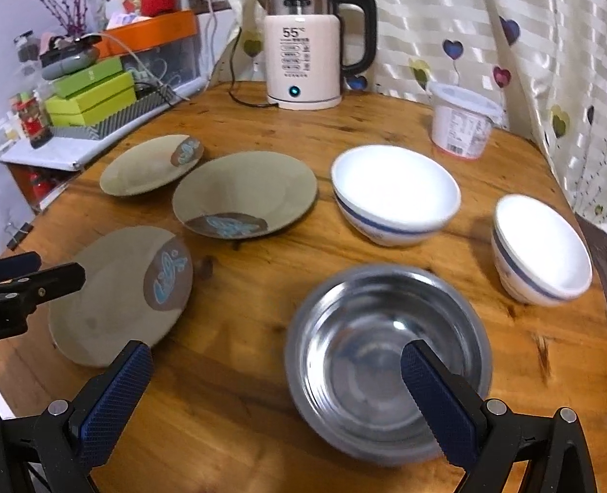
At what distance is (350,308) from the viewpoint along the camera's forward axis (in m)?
0.197

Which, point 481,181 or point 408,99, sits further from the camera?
point 408,99

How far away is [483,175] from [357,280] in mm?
309

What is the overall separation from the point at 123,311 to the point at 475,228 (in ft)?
1.164

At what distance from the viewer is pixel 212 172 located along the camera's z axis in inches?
12.94

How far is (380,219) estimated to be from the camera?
210mm

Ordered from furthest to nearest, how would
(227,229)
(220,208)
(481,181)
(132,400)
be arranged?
(481,181), (220,208), (227,229), (132,400)

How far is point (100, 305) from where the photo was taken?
216 millimetres

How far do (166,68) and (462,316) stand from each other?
82.3 cm

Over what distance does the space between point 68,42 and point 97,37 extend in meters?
0.074

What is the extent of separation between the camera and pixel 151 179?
345 mm

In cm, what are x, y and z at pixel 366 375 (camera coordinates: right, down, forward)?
(4.3, 8.4, 18.2)

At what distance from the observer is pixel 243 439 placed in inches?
6.14

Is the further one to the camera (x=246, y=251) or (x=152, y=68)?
(x=152, y=68)

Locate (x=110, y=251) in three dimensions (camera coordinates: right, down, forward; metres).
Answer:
(-0.191, 0.004, 0.253)

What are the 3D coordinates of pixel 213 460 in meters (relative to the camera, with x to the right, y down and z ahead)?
(-0.052, 0.133, 0.144)

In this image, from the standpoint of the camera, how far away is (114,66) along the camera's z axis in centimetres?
46.9

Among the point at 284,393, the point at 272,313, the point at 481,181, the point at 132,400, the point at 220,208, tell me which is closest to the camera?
the point at 132,400

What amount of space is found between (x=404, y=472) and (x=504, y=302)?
0.557ft

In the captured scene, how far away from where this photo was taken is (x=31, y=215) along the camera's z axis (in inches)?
32.98

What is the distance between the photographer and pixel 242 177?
327 mm

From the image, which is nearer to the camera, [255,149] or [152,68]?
[255,149]

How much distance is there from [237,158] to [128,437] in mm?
311
